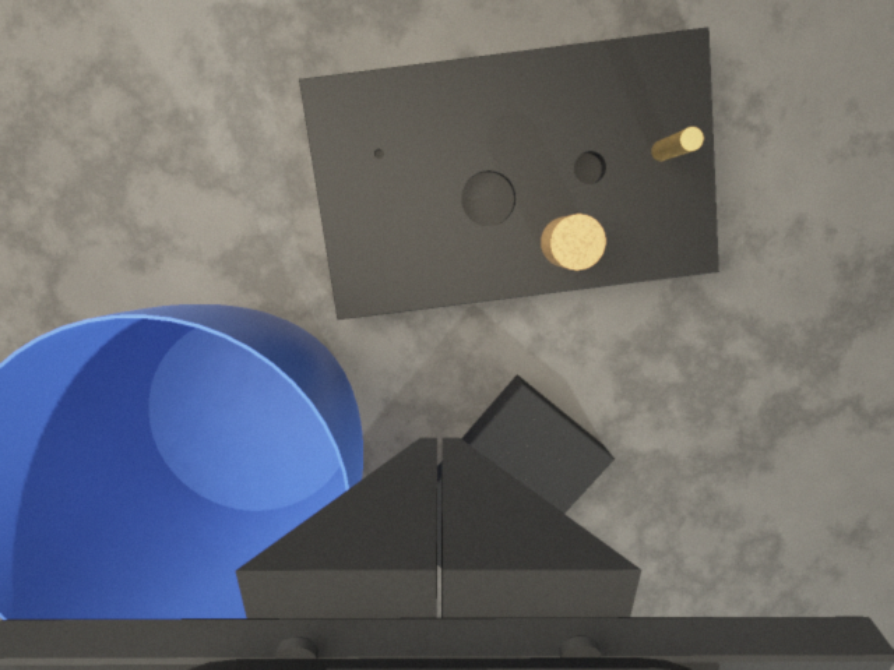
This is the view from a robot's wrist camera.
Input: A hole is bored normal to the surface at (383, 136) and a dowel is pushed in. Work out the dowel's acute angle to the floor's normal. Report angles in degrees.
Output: 0
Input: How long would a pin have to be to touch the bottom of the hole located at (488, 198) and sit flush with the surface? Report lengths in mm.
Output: 7
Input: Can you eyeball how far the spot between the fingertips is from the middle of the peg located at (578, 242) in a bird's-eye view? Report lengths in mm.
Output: 79
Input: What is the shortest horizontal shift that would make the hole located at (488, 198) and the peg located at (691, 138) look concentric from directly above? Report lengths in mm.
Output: 91
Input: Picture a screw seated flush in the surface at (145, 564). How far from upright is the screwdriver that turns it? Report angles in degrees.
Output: 83
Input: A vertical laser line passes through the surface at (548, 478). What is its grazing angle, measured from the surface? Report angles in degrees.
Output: 90
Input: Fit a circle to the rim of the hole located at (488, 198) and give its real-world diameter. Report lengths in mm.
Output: 28
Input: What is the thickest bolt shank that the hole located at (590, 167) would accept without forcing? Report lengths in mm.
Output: 17
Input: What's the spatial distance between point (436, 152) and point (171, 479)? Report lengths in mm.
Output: 235
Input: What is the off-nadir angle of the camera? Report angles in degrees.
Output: 10
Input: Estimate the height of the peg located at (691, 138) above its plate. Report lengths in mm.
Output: 35
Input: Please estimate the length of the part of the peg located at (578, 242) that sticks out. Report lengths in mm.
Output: 26
